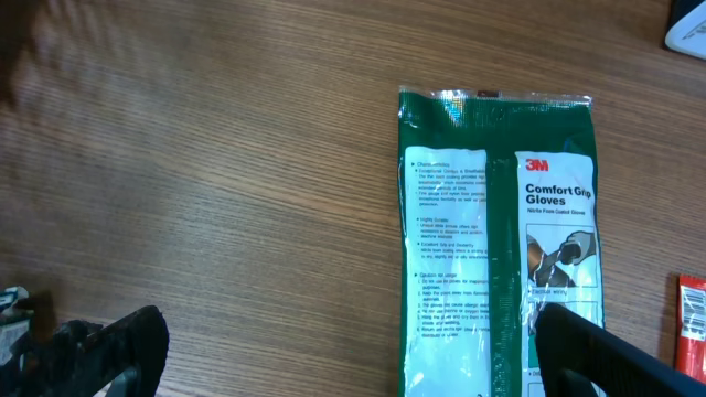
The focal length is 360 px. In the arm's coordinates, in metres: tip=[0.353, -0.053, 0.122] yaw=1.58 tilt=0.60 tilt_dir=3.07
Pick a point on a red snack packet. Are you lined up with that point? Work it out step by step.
Red snack packet: pixel (687, 298)
Going straight down, the gripper lands at: (340, 283)
Error right in the picture ~ 0.230 m
Error up in the picture ~ -0.008 m
Picture right, in the arm's axes = (cos(yaw), sin(yaw)) = (cos(1.58), sin(1.58)) = (-0.009, 1.000)
Picture up, in the arm's axes = (-sin(yaw), cos(yaw)) = (-1.000, -0.009)
Move = error right * picture right + error up * picture up = 0.230 * (-0.009, 1.000) + (-0.008) * (-1.000, -0.009) = (0.006, 0.230) m
Goal = tip + move = (0.353, -0.053) + (0.006, 0.230) = (0.359, 0.177) m
Distance to move = sqrt(0.006**2 + 0.230**2) = 0.230 m
Lined up (within 0.02 m)? 0.230 >= 0.02, so no
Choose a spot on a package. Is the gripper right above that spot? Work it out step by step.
Package: pixel (499, 171)
Going straight down, the gripper lands at: (340, 283)
Error right in the picture ~ 0.101 m
Error up in the picture ~ 0.072 m
Picture right, in the arm's axes = (cos(yaw), sin(yaw)) = (cos(1.58), sin(1.58)) = (-0.009, 1.000)
Picture up, in the arm's axes = (-sin(yaw), cos(yaw)) = (-1.000, -0.009)
Move = error right * picture right + error up * picture up = 0.101 * (-0.009, 1.000) + 0.072 * (-1.000, -0.009) = (-0.073, 0.100) m
Goal = tip + move = (0.353, -0.053) + (-0.073, 0.100) = (0.280, 0.047) m
Distance to move = sqrt((-0.073)**2 + 0.100**2) = 0.124 m
Lined up (within 0.02 m)? 0.124 >= 0.02, so no
